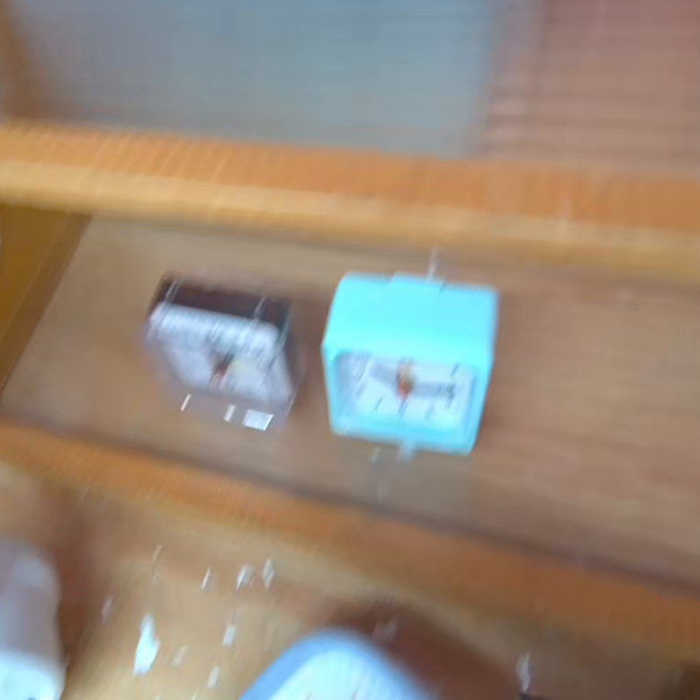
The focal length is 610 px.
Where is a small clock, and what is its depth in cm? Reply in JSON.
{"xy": [219, 335], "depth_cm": 24.3}
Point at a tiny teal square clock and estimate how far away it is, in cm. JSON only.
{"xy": [411, 331], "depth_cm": 21.8}
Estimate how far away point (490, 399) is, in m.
0.28
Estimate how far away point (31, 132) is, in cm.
17.5
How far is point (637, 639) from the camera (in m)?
0.21
